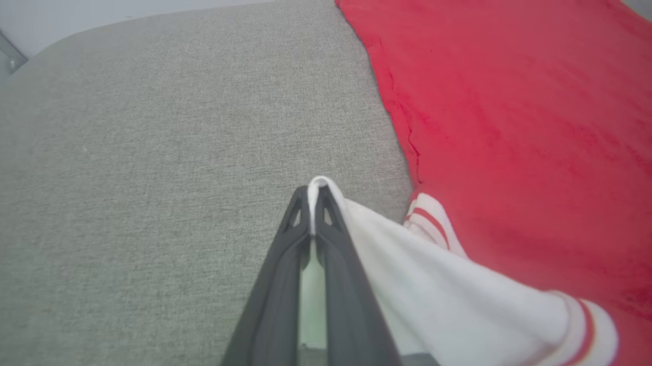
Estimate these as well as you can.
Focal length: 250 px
Prompt: whether the red garment near (510, 126) is farther from the viewer than the spot at (180, 222)
Response: Yes.

Prompt: How far is the spot at (66, 259) from me, looking through this camera?
Response: Roughly 13.2 cm.

Prompt: Could you work out the distance between the red garment near (510, 126) and the spot at (240, 134)?
Response: Roughly 18.5 cm.

Prompt: Quick one: the spot at (513, 216) or the spot at (240, 134), which is farther out from the camera?
Response: The spot at (240, 134).

Prompt: what depth is the spot at (550, 44) at
Response: Roughly 22.3 cm.

Prompt: Tell me the distance from the viewpoint to the spot at (89, 86).
Response: Roughly 22.0 cm.

